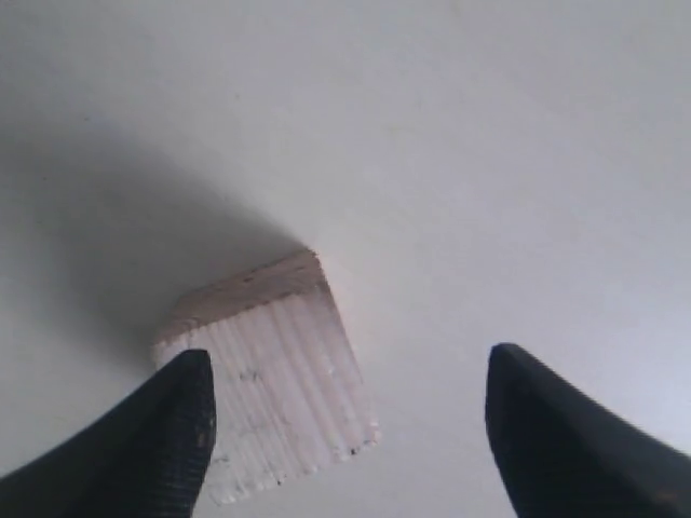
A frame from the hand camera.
Q1. The medium pale bare-wood cube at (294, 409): offset from the fingertips, in the hand frame? A rough figure will do.
A1. Left: 2 centimetres, down: 2 centimetres and forward: 2 centimetres.

